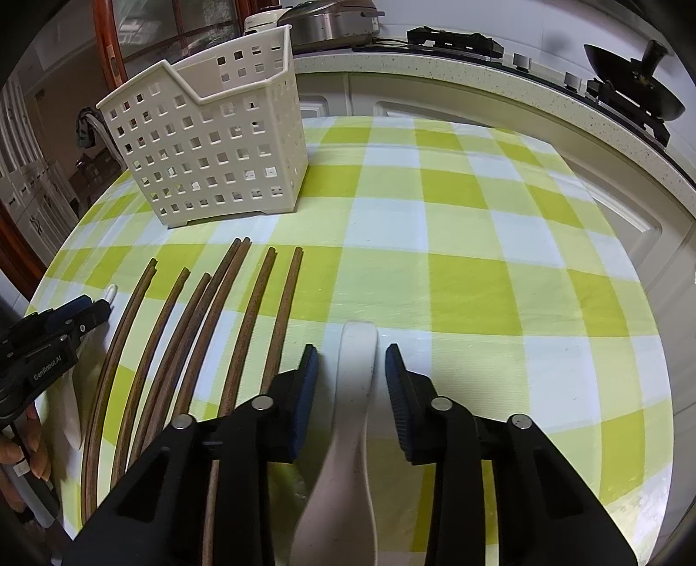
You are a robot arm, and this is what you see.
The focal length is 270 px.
Q: Taking depth into account, what's the distance between the point at [565, 392] and the point at [234, 81]?
A: 33.4 cm.
Q: What's the spatial distance between the point at [279, 400] and the point at [328, 318]?
A: 7.1 cm.
Q: Along the viewing direction, how far away is the point at [432, 493]?
A: 9.0 cm.
Q: How far is it from the point at [404, 346] over to the point at [398, 169]?
A: 17.8 cm.
Q: What is the distance between the camera and the point at [234, 81]?
A: 16.8 cm.
Q: quick q: the point at [279, 400] under 20 cm from the cam? Answer yes or no.
A: Yes.
